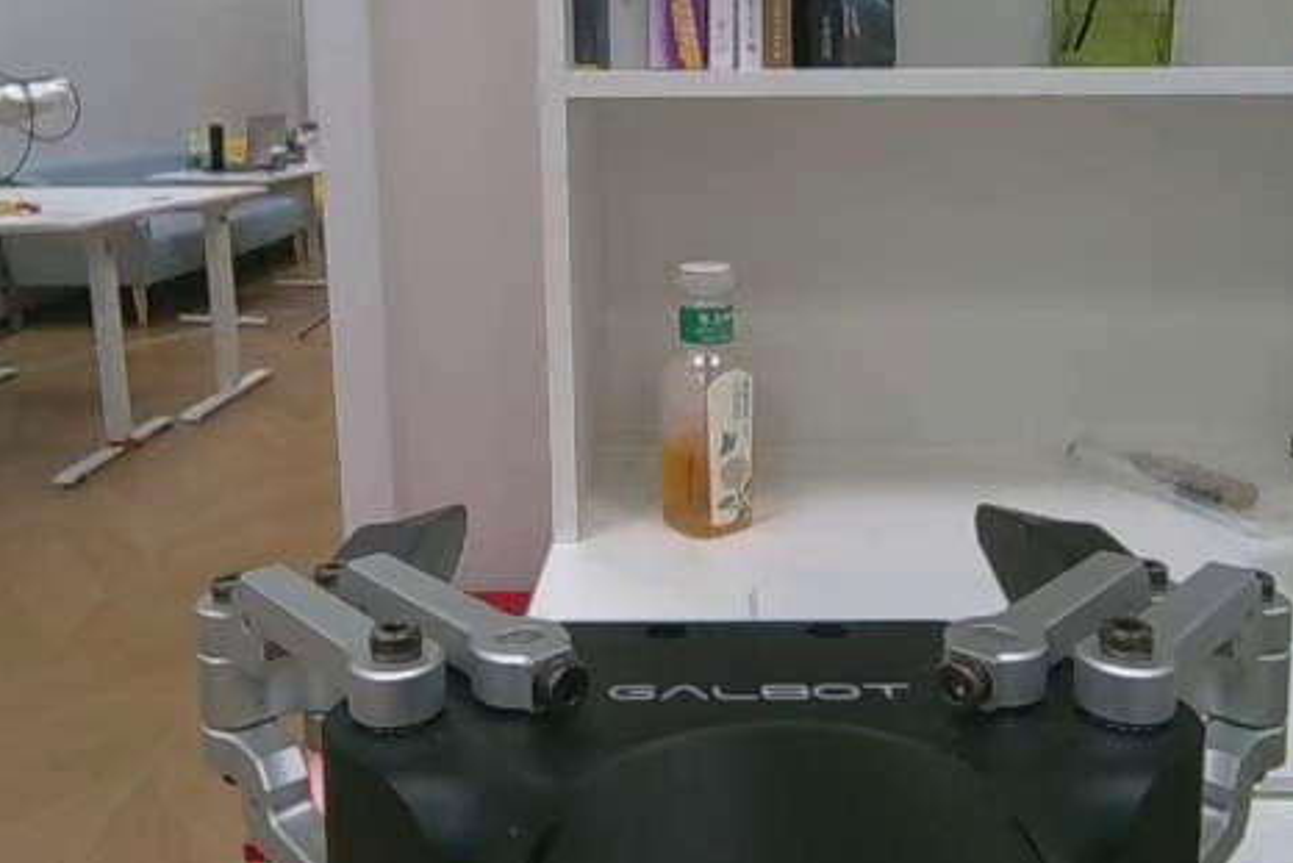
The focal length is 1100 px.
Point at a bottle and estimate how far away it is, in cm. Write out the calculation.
Pixel: (708, 392)
Endpoints: (707, 262), (707, 536)
Size in pixels = 536 − 262 = 274 px
Physical size ≈ 20.6 cm
Distance = focal length × physical size / size in pixels = 1100 × 20.6 / 274 = 82.7 cm
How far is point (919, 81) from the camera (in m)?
0.54
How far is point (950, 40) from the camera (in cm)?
96.5
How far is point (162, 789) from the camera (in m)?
1.73
